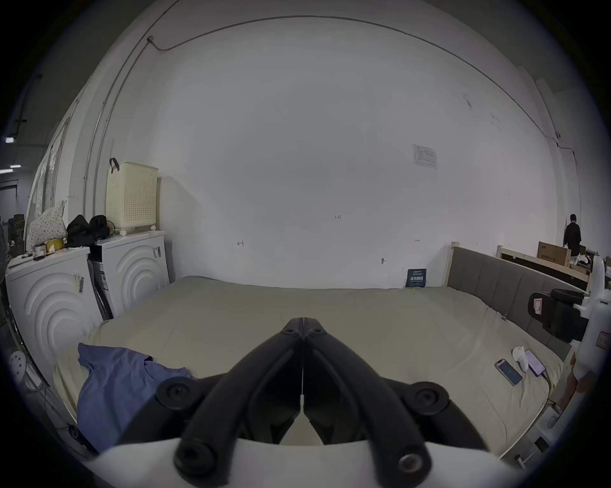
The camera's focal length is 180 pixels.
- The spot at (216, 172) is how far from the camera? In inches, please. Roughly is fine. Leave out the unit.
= 43
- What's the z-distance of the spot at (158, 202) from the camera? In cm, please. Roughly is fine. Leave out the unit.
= 112
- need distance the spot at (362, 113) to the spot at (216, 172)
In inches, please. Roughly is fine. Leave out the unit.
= 43
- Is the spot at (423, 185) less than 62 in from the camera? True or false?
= True.
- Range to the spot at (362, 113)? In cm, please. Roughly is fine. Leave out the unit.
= 101
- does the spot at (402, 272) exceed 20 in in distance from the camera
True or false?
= True.
